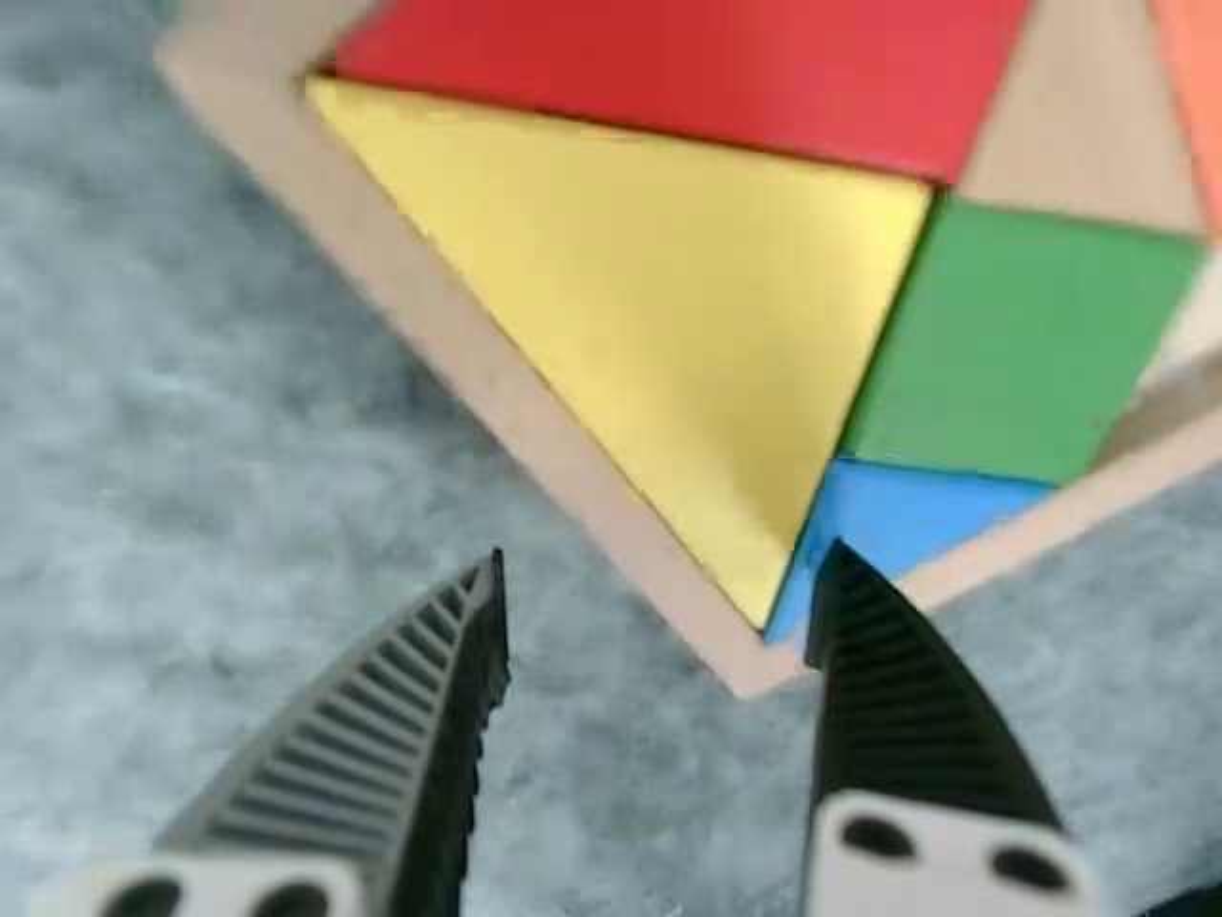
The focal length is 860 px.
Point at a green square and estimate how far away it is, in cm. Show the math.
Position in the image: (1028, 316)
Opposite edges: (972, 470), (1073, 220)
Apparent size = sqrt((1073 - 972)^2 + (470 - 220)^2) = 270 px
Real size ≈ 3.5 cm
Distance from the camera = focal length * real size / apparent size = 860 * 3.5 / 270 = 11.1 cm
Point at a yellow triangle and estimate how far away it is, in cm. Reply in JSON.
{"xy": [694, 291], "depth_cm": 10.5}
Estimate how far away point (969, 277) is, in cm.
10.5
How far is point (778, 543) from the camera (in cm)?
12.7
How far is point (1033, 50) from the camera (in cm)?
9.2
